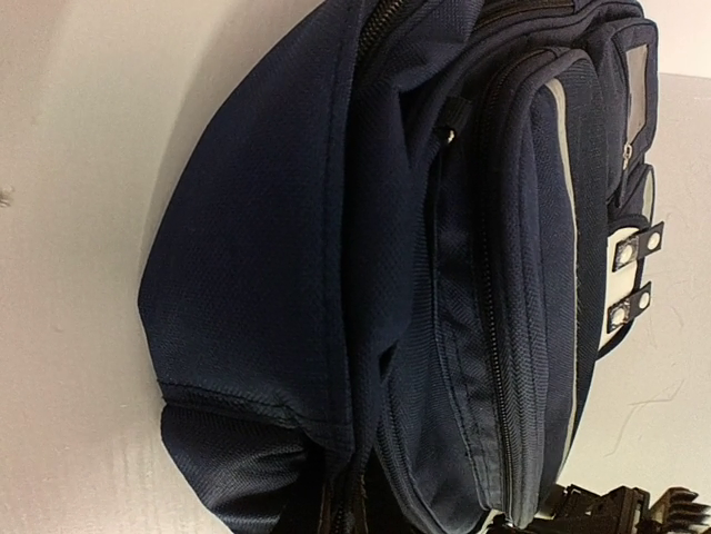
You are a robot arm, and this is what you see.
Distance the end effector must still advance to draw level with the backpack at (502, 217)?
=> 24 mm
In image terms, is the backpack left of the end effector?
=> no
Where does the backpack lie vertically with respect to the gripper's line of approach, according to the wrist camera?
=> up 58 mm
